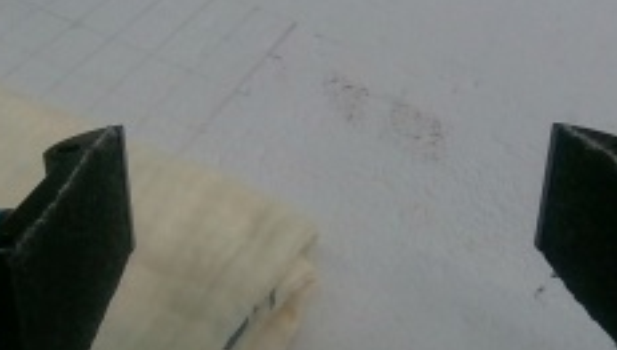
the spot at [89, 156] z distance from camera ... 88 millimetres
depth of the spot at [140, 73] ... 214 millimetres
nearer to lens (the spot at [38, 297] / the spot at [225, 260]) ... The spot at [38, 297]
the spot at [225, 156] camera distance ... 193 millimetres
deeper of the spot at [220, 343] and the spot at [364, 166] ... The spot at [364, 166]
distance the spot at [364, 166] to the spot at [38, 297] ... 136 millimetres
